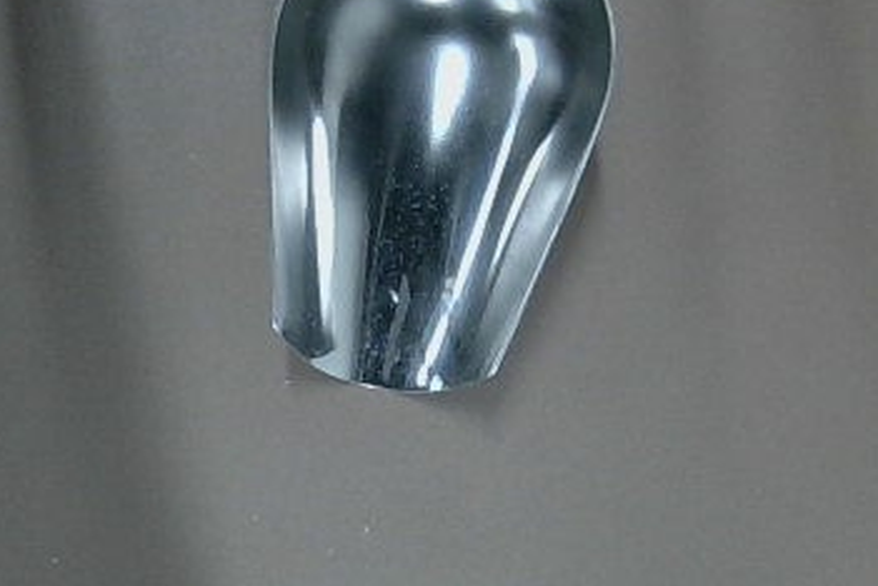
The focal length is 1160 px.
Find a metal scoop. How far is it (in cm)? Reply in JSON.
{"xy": [441, 46], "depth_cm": 33.1}
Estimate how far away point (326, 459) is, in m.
0.370
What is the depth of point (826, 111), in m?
0.361
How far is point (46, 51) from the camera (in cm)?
36.1
